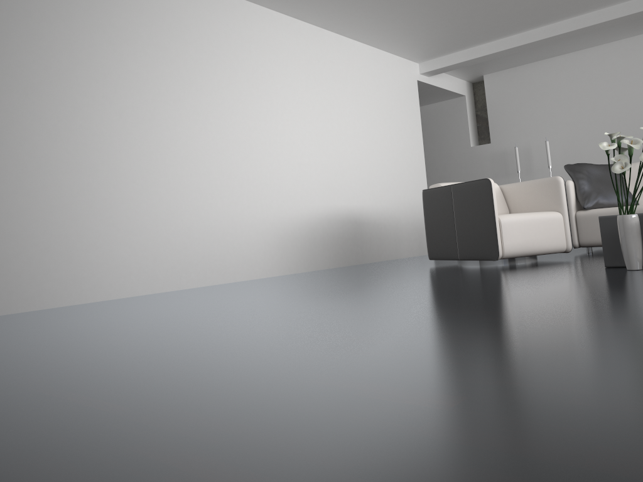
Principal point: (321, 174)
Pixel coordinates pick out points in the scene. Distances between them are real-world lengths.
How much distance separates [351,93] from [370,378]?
5069mm

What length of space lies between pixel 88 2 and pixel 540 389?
3.83 metres

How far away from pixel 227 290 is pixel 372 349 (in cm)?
239

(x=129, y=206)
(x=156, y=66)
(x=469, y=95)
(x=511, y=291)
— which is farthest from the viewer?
(x=469, y=95)

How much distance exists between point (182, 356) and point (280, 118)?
3.73 meters

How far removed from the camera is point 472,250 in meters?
4.27

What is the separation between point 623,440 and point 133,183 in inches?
143

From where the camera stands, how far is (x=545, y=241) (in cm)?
422

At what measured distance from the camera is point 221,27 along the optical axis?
188 inches

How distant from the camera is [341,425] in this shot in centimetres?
92

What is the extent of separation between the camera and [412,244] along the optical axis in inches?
262

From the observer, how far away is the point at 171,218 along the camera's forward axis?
163 inches

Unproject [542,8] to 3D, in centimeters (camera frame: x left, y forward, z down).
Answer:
(-229, 574, -173)

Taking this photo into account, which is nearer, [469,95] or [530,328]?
[530,328]

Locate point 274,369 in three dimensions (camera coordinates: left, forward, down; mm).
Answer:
(115, 1345, 475)

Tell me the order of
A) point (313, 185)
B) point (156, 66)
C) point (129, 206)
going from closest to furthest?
point (129, 206) → point (156, 66) → point (313, 185)

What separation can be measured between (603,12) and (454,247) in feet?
10.9

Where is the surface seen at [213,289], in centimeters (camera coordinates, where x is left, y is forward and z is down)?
(78, 398, 82)

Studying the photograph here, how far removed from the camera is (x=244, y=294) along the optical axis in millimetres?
3367

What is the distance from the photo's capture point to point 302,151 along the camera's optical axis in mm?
5355

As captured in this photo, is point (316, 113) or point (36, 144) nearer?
point (36, 144)

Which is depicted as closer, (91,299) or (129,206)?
(91,299)

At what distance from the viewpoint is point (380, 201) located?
20.5ft
